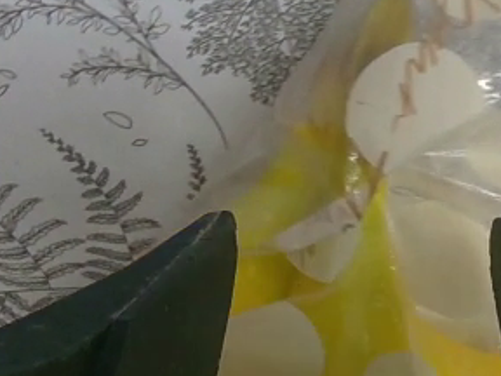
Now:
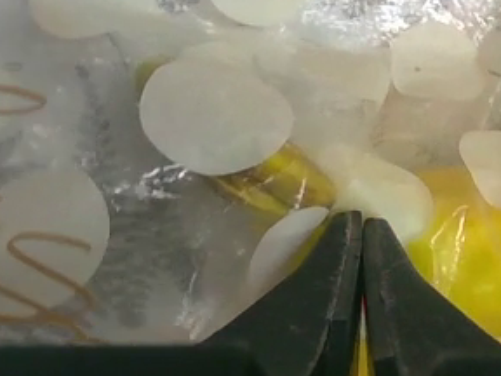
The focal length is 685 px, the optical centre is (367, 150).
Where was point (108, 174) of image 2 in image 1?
hidden
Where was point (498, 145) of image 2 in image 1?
out of view
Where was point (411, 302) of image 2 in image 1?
on the gripper
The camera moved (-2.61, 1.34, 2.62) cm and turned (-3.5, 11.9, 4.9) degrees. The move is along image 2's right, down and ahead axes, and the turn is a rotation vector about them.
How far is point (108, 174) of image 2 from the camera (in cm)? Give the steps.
Match in image 1: hidden, so can't triangulate
Estimated depth ≈ 17.2 cm
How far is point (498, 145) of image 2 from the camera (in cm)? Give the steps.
Match in image 1: out of view, so can't triangulate
Estimated depth ≈ 16.9 cm
